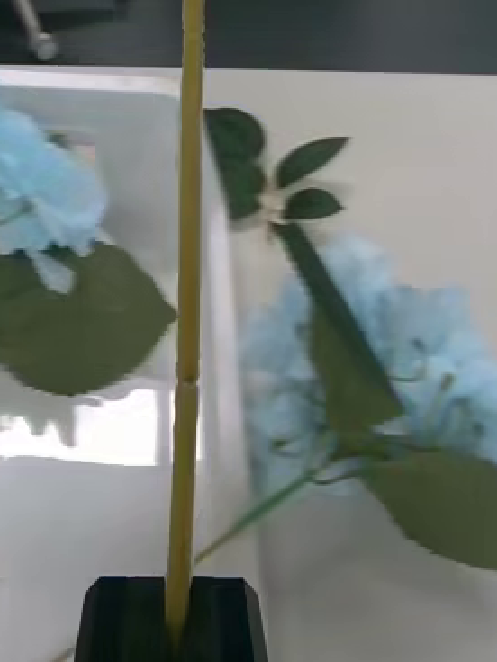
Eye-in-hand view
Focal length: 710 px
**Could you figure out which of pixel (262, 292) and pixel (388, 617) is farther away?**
pixel (262, 292)

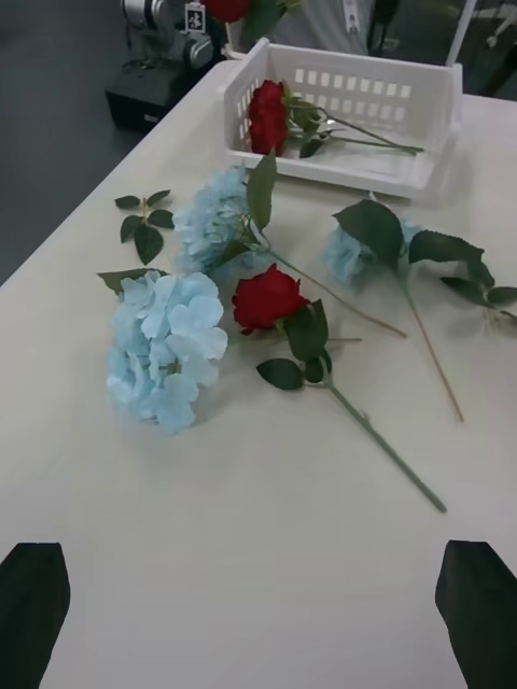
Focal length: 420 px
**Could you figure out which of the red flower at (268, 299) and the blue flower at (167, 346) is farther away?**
the red flower

